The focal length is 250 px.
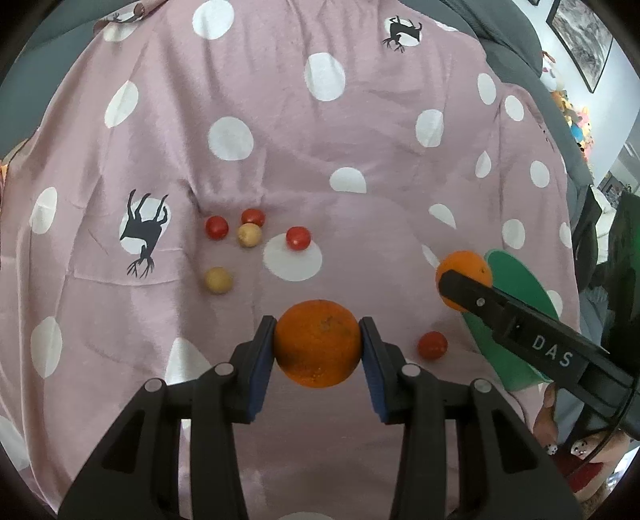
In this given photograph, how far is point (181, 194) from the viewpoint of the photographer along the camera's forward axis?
0.24 metres

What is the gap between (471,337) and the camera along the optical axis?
0.747 feet

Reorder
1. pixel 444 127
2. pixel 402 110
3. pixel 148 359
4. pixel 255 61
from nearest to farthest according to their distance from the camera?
1. pixel 148 359
2. pixel 255 61
3. pixel 402 110
4. pixel 444 127

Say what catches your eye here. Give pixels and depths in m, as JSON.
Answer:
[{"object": "pink cloth", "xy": [280, 120], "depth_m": 0.308}, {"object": "green bowl", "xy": [516, 280], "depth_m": 0.307}]

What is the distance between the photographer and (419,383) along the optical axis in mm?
67

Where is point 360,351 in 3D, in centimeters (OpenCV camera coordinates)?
(1.7, 3.9, 10.1)

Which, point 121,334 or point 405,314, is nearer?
point 121,334

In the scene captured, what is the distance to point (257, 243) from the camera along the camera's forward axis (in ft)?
0.89

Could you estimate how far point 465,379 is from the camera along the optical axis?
7.74 inches

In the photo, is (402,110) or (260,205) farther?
(402,110)

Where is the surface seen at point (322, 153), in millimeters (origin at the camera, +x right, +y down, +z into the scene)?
(2, -169, 358)

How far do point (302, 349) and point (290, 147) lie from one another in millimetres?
325

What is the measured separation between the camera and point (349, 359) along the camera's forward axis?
0.315 feet

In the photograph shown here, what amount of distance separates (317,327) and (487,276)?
12.8cm

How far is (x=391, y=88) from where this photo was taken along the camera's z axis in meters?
0.29

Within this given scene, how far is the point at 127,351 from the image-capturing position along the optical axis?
158mm

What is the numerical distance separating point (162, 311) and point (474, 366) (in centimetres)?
30.8

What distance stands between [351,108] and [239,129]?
0.16 m
